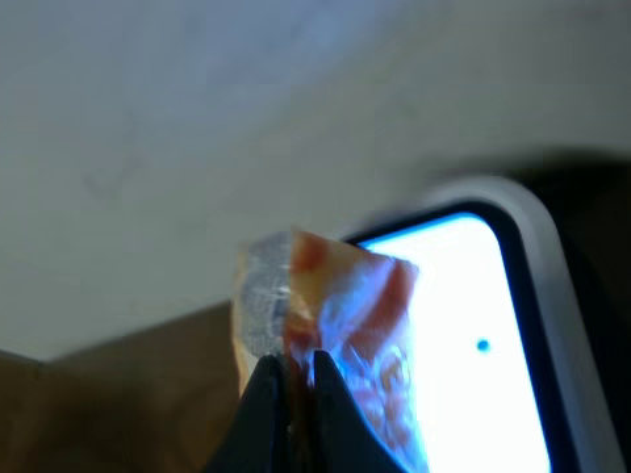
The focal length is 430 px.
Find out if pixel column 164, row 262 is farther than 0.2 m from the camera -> yep
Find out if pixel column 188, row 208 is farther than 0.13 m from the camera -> yep
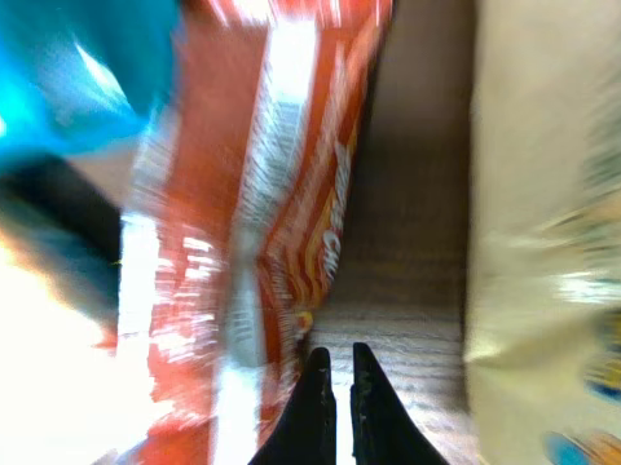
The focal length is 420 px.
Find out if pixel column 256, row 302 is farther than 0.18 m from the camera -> nope
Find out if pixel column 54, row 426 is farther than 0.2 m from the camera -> nope
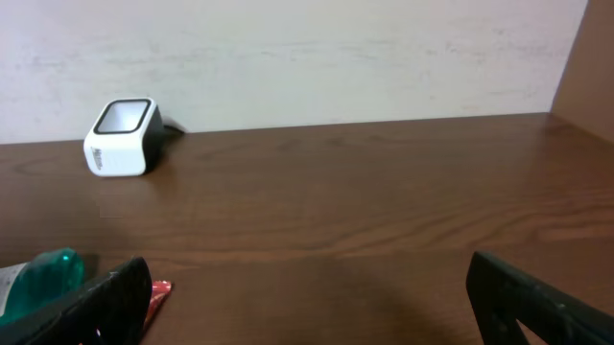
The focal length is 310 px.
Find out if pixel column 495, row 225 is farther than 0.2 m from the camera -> yep
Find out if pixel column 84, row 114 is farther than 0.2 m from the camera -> yep
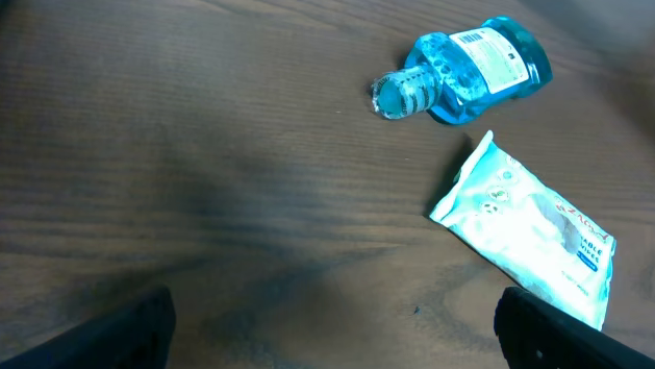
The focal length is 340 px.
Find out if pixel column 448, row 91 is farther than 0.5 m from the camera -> nope
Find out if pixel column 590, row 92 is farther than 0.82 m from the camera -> nope
